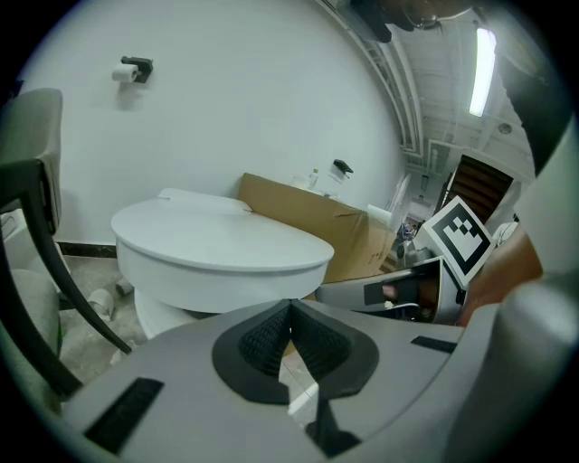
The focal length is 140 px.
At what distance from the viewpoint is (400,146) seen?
6.962 ft

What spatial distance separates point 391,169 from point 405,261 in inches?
125.16

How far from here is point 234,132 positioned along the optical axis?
0.669m

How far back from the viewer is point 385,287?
108 millimetres

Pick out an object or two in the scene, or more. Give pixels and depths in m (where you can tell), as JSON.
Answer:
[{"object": "box", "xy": [317, 222], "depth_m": 0.371}, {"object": "lid", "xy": [218, 240]}, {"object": "chair", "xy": [36, 236]}, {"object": "paper holder", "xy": [132, 70]}]

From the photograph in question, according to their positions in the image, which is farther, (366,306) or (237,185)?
(237,185)

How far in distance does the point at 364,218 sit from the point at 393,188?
11.749 ft

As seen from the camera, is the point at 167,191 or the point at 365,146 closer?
the point at 167,191

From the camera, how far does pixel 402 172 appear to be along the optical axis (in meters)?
2.782

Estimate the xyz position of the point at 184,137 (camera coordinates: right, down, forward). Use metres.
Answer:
(-0.541, -0.507, 0.528)

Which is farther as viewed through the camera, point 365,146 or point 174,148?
point 365,146

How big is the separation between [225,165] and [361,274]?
34.59 inches

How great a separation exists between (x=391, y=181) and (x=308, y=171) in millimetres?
2582

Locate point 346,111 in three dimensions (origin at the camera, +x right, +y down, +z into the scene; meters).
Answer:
(0.581, -1.209, 1.030)

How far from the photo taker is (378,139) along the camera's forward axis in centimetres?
155.5

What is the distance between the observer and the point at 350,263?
32.5cm

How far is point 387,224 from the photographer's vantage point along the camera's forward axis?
43.8 centimetres

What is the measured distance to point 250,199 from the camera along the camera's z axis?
0.693m
